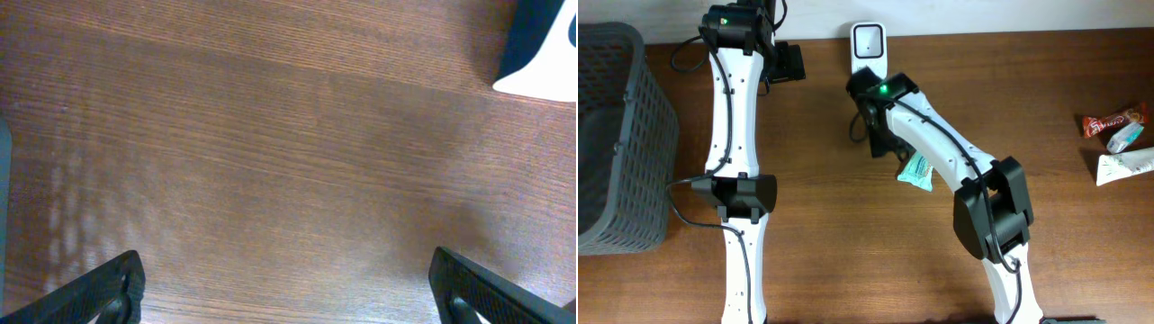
Input: What's the approach distance from the fingertips to the scanner at 545,77?
Output: 165 mm ahead.
Input: how far sideways is the scanner at 545,77 from the tool tip
Output: Close to 202 mm right.
Input: In the wrist cam, what up/down offset separates the end effector's pointing axis from the scanner at 545,77?
Output: Move 33 mm up.
